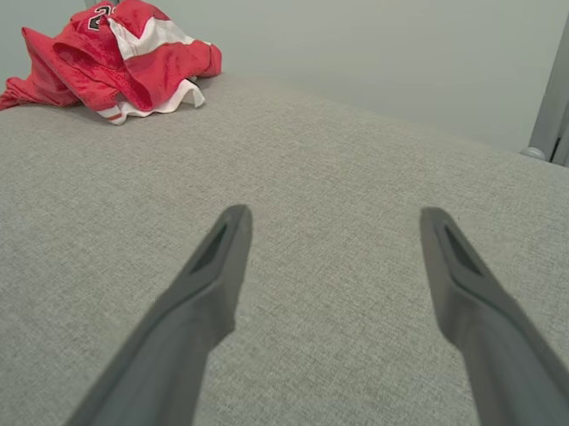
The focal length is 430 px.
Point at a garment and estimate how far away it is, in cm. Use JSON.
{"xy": [109, 58], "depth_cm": 42.2}
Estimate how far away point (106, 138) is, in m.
0.388
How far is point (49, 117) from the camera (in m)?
0.433
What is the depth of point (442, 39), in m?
0.655
